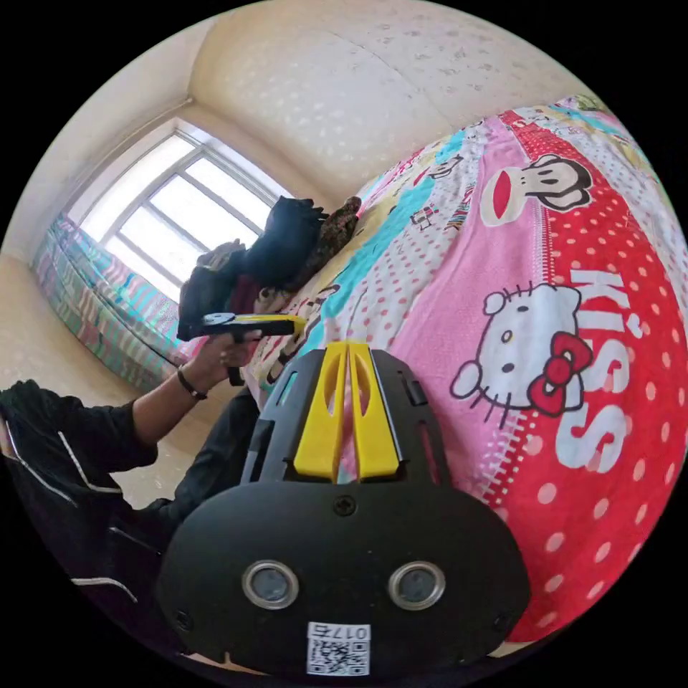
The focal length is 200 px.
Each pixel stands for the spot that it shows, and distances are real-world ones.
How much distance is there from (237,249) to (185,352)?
3.286ft

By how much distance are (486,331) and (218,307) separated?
0.82m

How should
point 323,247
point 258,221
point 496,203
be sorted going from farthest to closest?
1. point 258,221
2. point 323,247
3. point 496,203

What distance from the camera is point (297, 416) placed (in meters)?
0.07

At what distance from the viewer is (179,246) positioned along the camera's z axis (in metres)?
1.38

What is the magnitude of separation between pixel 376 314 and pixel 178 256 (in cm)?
216.0

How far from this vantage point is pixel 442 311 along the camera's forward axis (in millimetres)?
153

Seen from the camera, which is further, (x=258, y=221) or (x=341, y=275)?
(x=258, y=221)

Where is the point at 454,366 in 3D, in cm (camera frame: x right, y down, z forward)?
(7.0, 1.1, 11.5)

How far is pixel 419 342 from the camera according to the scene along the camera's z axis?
0.15m

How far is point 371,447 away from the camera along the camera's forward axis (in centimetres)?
6.5

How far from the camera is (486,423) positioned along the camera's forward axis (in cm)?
8.0

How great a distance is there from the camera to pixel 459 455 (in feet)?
0.27

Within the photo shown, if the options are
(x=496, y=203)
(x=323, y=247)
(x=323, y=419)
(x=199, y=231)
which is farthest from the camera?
(x=199, y=231)

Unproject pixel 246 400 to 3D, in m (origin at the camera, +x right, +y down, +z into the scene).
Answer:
(-0.297, 0.154, 0.560)

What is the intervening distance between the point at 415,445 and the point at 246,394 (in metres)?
0.63

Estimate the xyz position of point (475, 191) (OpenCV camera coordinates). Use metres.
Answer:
(0.238, -0.285, 0.247)

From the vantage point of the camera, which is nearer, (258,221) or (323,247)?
(323,247)

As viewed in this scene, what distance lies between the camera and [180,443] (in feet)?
3.53

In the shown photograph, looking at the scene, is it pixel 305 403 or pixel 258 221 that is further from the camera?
pixel 258 221

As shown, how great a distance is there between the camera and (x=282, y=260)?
0.61m

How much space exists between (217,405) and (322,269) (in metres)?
1.62

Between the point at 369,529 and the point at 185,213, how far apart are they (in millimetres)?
2499
